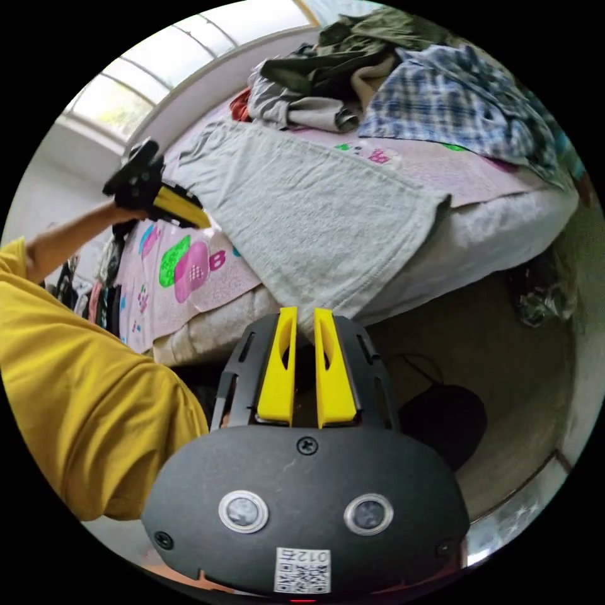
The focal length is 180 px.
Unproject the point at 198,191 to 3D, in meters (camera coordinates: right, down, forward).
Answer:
(-0.314, -0.348, 0.403)

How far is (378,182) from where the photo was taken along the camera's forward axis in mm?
216

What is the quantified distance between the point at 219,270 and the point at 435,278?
353 millimetres

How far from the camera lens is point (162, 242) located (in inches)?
16.36

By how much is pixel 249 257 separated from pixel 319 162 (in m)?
0.22

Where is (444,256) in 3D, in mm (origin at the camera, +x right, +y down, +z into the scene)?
(187, -69, 187)

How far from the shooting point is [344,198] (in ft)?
0.75

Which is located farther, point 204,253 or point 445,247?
point 204,253

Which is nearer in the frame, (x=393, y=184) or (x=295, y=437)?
(x=295, y=437)

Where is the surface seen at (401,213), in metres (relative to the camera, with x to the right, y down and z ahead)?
(0.129, -0.126, 0.195)

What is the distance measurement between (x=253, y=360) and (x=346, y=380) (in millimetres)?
43

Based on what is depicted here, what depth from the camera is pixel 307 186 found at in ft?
0.85

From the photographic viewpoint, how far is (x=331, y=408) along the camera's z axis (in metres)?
0.06

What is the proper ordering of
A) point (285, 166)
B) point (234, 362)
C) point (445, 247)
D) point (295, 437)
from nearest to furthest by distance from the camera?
point (295, 437) → point (234, 362) → point (445, 247) → point (285, 166)

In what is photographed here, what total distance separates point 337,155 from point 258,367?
36.6 centimetres

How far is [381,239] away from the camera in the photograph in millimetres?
199

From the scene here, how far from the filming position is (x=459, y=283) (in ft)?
0.72

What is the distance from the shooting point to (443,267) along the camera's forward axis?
0.20 meters

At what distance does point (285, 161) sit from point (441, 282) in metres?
0.38

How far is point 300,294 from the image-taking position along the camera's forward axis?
0.732ft

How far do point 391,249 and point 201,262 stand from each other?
13.22 inches

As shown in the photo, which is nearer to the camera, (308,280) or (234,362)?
(234,362)

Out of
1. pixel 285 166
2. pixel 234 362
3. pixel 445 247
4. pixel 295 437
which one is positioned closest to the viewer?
pixel 295 437
